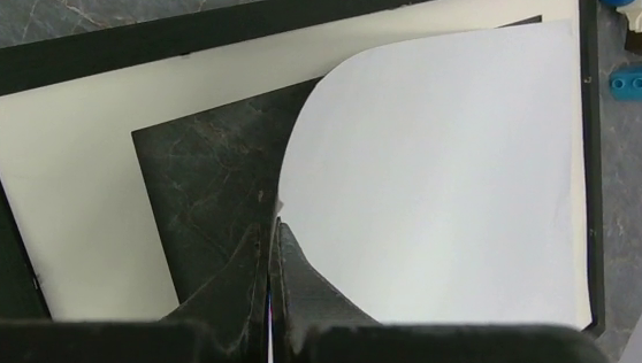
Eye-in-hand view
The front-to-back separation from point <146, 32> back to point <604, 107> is 0.268 metres.
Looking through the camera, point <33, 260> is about 0.177 metres away.
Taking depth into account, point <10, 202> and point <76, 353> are 0.166 metres apart.
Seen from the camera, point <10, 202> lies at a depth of 0.168 metres.
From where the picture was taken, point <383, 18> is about 0.273 metres away.
